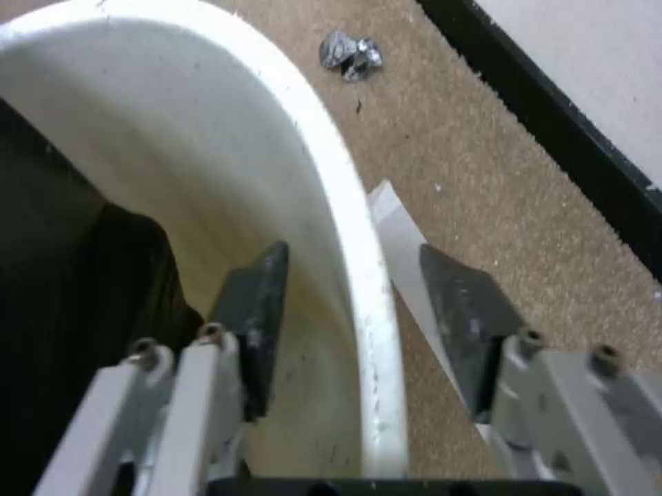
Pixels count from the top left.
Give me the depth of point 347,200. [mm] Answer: Roughly 113mm
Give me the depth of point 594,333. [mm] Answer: Roughly 326mm
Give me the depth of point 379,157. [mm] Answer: Roughly 414mm
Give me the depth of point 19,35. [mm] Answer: Roughly 137mm
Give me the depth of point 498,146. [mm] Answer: Roughly 390mm
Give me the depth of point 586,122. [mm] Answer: Roughly 340mm
